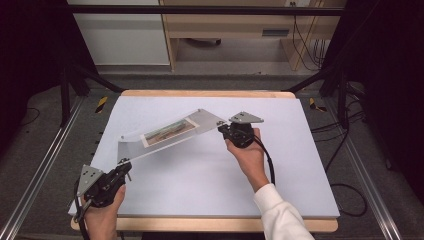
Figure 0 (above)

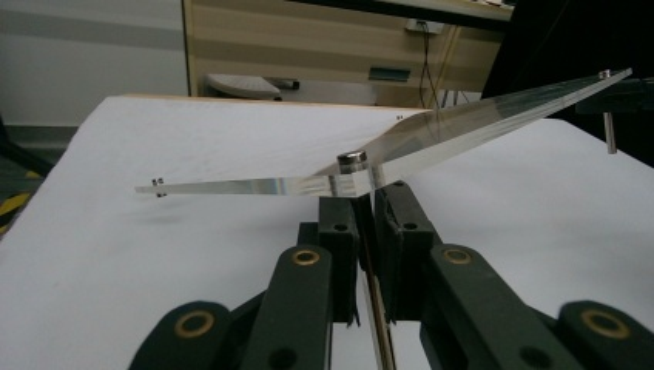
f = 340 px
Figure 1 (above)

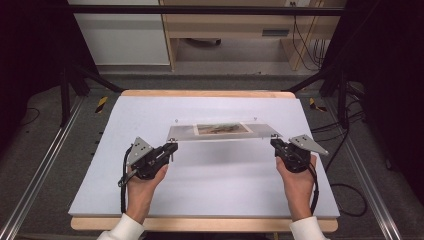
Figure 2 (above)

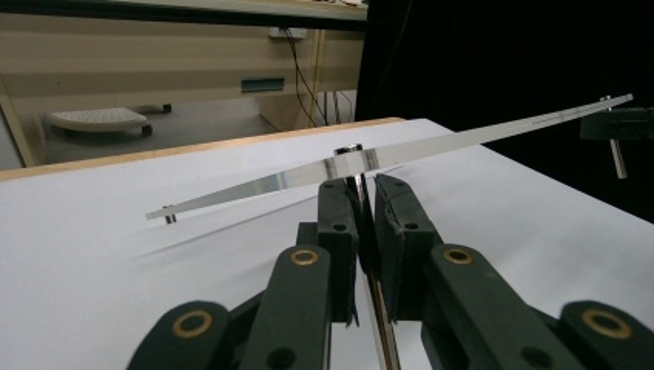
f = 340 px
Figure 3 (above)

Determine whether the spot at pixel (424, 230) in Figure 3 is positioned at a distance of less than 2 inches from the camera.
No.
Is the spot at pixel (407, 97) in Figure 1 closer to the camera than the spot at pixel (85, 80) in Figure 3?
No.
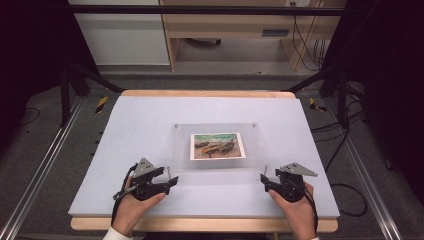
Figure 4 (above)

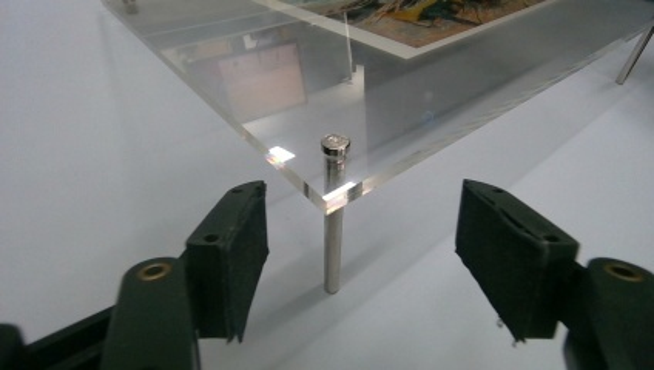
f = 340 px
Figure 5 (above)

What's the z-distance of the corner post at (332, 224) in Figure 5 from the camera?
4.2 inches.
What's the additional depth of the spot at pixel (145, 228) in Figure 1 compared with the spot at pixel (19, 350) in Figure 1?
3.3 inches.
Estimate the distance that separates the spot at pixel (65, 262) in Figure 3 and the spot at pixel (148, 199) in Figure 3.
3.7 inches.
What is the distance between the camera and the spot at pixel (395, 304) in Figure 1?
3.1 inches.
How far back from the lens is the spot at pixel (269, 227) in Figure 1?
11.1 inches.
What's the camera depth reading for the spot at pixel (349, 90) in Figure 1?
92.0 inches.
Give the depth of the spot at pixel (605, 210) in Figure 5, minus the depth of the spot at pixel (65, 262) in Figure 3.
-3.0 inches.
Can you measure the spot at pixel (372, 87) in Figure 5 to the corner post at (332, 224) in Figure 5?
2.1 inches.
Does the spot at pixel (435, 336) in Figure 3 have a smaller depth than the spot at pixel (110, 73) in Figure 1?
Yes.
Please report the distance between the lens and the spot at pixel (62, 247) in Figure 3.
10.6 inches.
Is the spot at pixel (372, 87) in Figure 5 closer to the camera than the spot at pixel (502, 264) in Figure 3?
Yes.
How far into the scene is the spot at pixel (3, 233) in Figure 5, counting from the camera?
5.0 inches.
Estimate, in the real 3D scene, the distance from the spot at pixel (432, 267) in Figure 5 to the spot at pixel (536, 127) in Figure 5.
5.4 inches.
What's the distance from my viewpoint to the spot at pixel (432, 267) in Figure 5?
5.7 inches.
